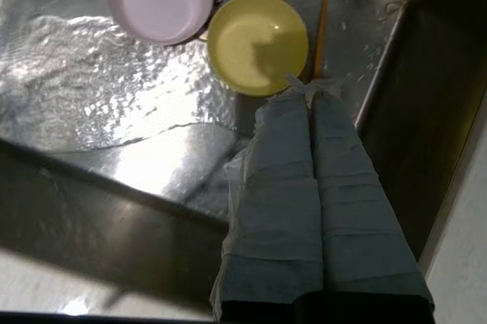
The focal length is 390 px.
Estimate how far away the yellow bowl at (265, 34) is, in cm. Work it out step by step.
Real span ≈ 12.0 cm
Endpoints: (223, 79), (291, 7)
Span in the image = √((291 − 223)² + (79 − 7)²) = 99 px
Distance = focal length × real span / span in the image = 390 × 12.0 / 99 = 47.3 cm
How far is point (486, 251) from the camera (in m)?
0.32
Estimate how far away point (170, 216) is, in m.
0.48
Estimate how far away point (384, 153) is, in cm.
45.1
